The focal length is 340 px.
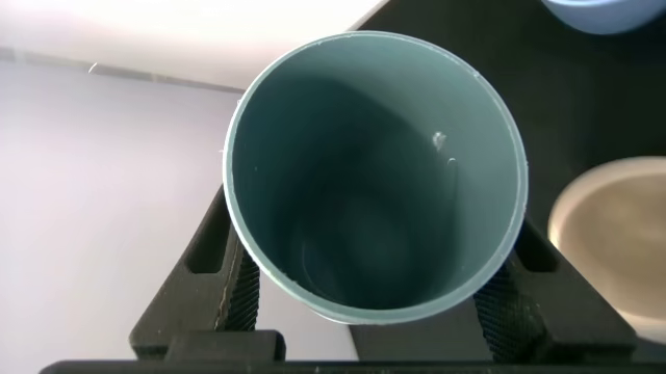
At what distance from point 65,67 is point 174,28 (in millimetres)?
113

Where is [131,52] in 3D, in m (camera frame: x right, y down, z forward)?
(-0.204, -0.140, 0.349)

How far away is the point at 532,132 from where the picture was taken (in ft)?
0.91

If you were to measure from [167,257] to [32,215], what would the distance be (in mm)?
115

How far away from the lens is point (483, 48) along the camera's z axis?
30.2cm

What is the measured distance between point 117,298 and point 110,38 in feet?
0.82

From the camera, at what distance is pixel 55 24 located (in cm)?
30.0

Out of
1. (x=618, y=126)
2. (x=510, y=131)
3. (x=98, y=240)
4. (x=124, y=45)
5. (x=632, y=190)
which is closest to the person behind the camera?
(x=510, y=131)

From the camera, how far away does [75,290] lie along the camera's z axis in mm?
284

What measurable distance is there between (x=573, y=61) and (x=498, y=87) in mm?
55

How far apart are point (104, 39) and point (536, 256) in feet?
1.31

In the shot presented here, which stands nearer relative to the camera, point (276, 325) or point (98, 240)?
point (98, 240)

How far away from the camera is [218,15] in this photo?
34.3cm

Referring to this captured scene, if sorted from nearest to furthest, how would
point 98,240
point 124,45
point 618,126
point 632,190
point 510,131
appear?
1. point 510,131
2. point 632,190
3. point 618,126
4. point 98,240
5. point 124,45

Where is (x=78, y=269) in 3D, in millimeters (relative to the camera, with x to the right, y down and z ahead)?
(-216, 73, 290)

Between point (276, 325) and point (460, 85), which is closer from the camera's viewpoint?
point (460, 85)

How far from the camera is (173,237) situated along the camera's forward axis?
0.35 m

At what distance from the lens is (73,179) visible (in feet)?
1.02

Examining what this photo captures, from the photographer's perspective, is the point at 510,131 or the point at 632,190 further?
the point at 632,190

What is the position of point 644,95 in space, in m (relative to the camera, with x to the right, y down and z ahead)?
(0.219, -0.063, 0.229)

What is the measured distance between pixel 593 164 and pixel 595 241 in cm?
9.3

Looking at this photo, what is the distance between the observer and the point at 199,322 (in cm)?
7.2

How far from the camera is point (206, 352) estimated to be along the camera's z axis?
65 millimetres
